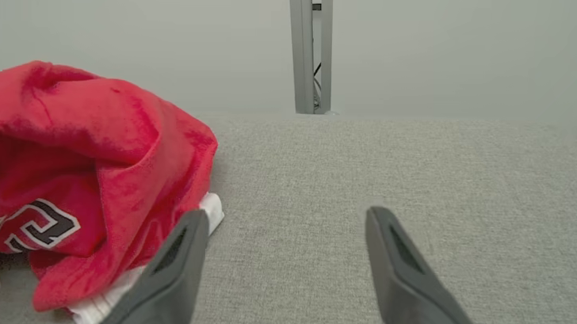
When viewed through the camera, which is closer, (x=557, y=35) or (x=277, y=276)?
(x=277, y=276)

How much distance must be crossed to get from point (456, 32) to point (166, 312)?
0.667 meters

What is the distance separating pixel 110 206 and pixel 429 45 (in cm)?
59.4

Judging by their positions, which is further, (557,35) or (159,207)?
(557,35)

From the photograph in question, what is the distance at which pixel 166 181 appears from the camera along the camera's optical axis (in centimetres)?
21.8

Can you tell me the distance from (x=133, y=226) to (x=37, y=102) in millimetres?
73

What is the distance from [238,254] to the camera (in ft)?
0.746

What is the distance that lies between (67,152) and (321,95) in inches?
22.14

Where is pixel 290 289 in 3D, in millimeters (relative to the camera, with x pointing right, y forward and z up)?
(1, 204, -68)

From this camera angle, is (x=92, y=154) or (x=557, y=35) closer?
(x=92, y=154)

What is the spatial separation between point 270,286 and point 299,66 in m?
0.538

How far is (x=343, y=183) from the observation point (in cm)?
29.0

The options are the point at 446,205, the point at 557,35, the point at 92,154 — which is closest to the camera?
the point at 92,154

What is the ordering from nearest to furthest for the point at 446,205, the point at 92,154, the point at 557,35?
the point at 92,154, the point at 446,205, the point at 557,35

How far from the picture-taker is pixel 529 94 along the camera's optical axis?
0.663 metres

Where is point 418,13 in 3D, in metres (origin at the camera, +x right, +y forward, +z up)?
(0.203, 0.626, 0.232)

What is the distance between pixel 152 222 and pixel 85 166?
4.5 cm

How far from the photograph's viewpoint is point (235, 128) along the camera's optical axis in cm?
38.9

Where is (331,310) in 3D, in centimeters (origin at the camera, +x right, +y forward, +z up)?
(2.2, 19.3, -7.5)

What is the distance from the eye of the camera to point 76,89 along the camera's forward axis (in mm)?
205

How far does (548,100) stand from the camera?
0.663m

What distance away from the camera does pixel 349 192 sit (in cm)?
28.0

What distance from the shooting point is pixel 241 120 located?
1.344 ft
